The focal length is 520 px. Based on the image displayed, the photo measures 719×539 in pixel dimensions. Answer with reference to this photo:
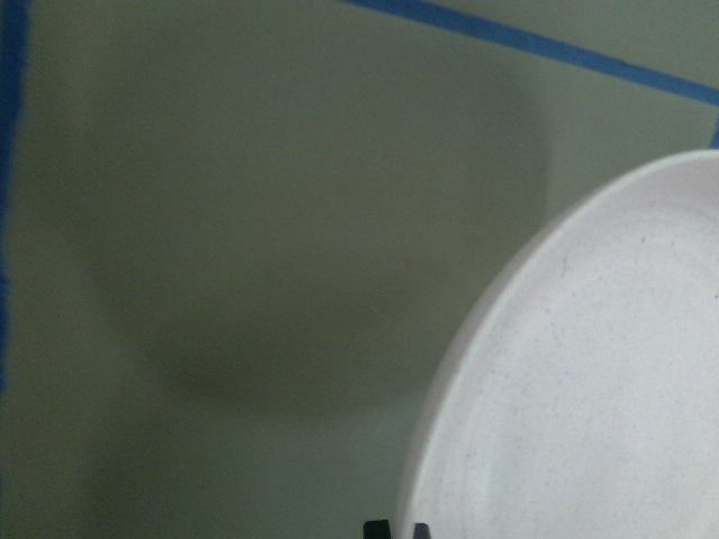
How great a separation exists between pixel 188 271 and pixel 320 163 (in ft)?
0.261

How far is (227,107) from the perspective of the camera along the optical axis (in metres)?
0.227

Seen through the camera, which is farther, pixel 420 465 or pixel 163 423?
pixel 163 423

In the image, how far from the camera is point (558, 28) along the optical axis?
0.911 ft

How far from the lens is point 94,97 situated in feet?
0.682

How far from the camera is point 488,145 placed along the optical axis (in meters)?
0.280

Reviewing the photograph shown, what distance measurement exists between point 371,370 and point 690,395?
149 mm

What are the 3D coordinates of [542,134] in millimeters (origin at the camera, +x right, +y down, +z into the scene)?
(101, -77, 291)

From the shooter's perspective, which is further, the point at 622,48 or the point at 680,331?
the point at 622,48

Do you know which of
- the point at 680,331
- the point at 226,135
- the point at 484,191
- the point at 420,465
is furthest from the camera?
the point at 484,191

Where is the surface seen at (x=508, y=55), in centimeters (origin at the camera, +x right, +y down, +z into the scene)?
(7.7, -11.3, 27.1)

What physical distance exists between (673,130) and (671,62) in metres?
0.041

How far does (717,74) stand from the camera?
32.8 centimetres

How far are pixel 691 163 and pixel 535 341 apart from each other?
0.250 feet

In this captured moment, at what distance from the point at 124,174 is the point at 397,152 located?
126mm

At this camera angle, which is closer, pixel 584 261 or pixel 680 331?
pixel 584 261

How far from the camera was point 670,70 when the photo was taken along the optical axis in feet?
1.026

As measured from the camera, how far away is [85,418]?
23.8 centimetres

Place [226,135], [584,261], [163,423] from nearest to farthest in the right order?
[584,261]
[226,135]
[163,423]

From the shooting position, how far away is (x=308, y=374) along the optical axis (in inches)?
10.81

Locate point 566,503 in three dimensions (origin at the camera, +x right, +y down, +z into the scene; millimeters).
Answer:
(74, 83, 188)

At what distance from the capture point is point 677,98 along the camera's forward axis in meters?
0.321

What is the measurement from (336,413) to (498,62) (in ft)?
0.673
